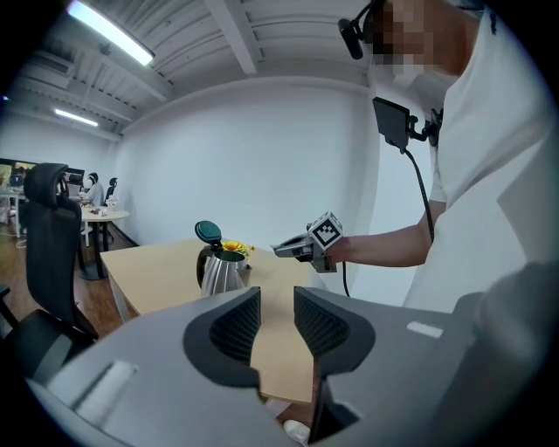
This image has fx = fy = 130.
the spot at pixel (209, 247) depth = 0.4 metres
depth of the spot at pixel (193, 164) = 1.4 metres
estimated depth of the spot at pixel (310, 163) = 1.1 metres
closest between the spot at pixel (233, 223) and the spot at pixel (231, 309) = the spot at pixel (231, 309)
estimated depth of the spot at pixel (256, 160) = 1.2 metres
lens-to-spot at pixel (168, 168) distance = 1.6 metres
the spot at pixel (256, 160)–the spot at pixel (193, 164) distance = 0.9 metres
